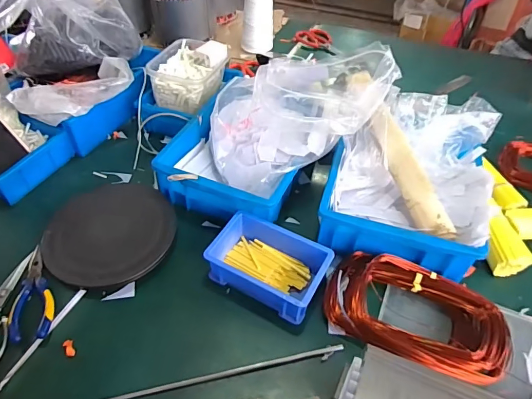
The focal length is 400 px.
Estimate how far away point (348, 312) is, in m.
0.464
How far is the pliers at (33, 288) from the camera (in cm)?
53.7
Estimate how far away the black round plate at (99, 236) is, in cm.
60.5
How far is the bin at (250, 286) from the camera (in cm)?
54.0
